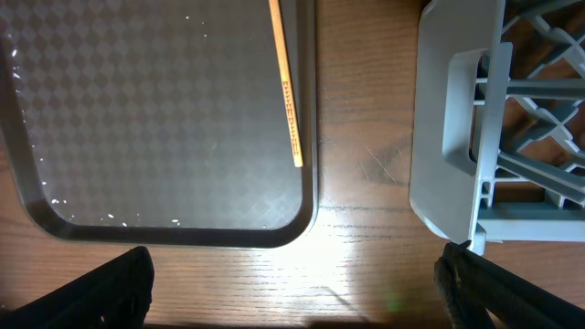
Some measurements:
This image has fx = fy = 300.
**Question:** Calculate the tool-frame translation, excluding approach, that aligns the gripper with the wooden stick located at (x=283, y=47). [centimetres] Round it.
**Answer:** left: 1 cm / up: 6 cm

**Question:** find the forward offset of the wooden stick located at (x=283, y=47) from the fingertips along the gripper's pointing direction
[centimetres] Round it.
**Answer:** 18 cm

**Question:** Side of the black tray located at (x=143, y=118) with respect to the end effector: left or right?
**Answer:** left

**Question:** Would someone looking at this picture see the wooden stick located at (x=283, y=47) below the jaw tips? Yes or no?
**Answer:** no

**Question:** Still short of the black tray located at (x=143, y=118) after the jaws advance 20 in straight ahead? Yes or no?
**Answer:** no

